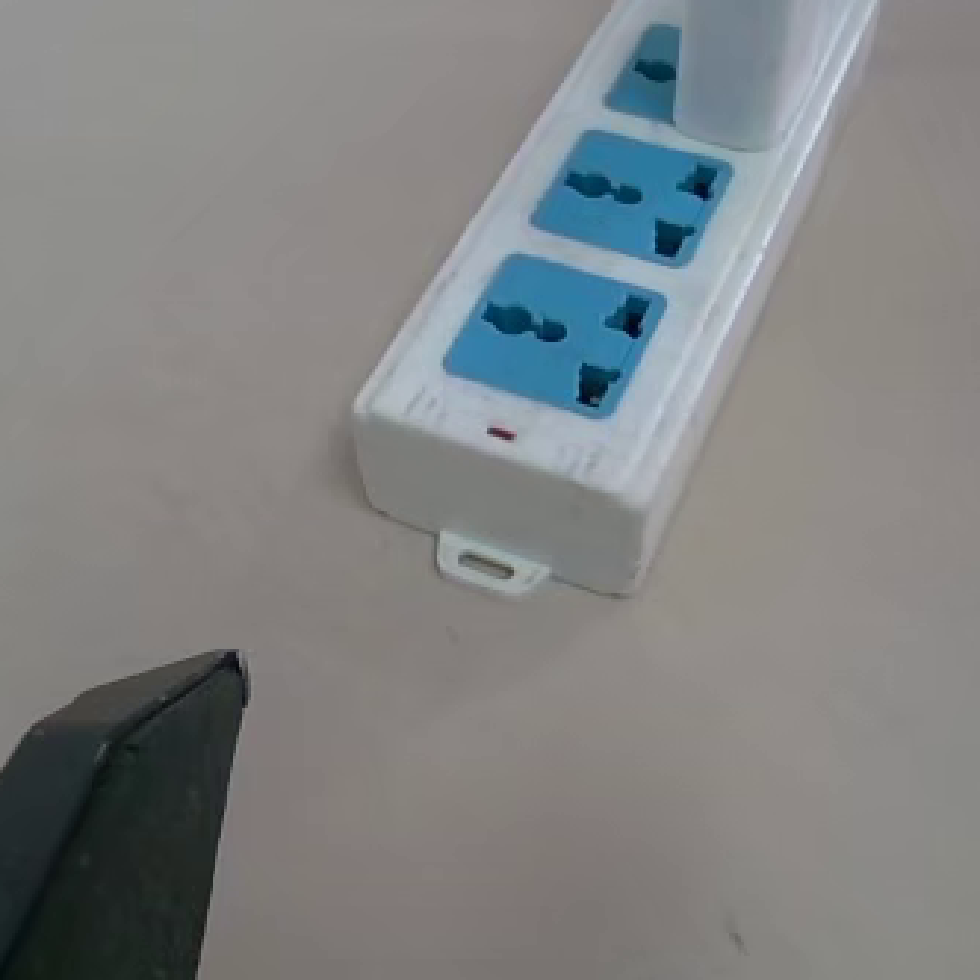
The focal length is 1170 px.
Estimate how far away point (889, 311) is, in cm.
25.9
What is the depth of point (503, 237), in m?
0.231
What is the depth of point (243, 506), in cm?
23.6
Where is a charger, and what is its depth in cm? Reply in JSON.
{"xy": [760, 13], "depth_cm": 21.7}
